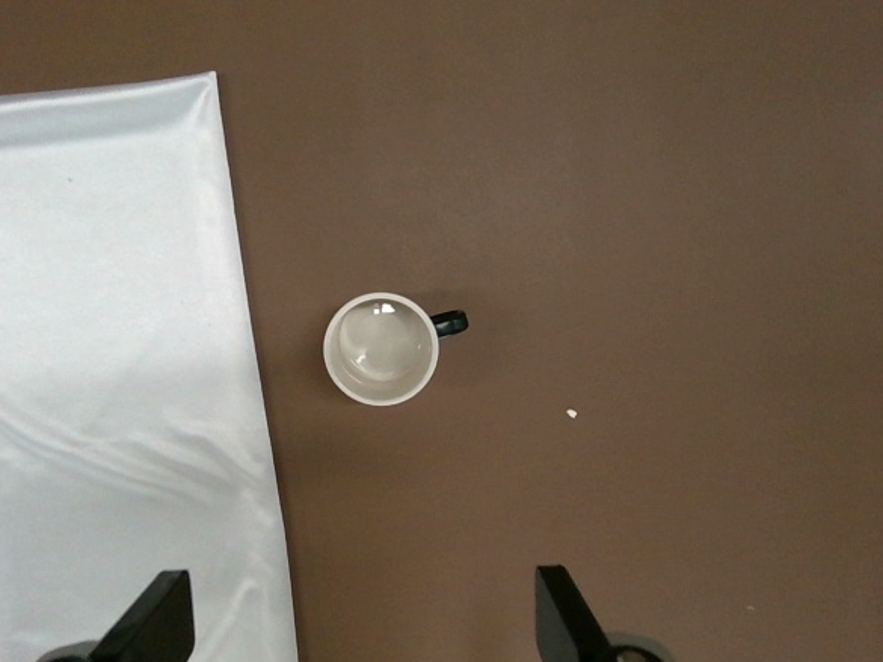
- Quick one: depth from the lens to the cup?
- 56.2 centimetres
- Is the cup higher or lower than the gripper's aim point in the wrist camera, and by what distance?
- up by 3.1 centimetres
